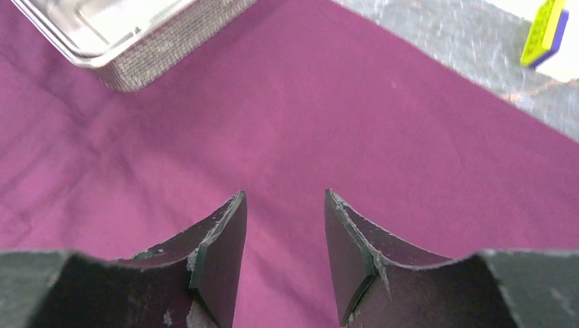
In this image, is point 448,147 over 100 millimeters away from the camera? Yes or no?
Yes.
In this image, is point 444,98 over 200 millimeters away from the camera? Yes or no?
Yes.
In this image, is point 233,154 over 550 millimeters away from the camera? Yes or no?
No.
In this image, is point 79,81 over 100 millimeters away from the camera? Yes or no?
Yes.
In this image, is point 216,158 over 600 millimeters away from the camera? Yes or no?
No.
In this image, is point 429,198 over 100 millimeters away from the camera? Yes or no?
Yes.
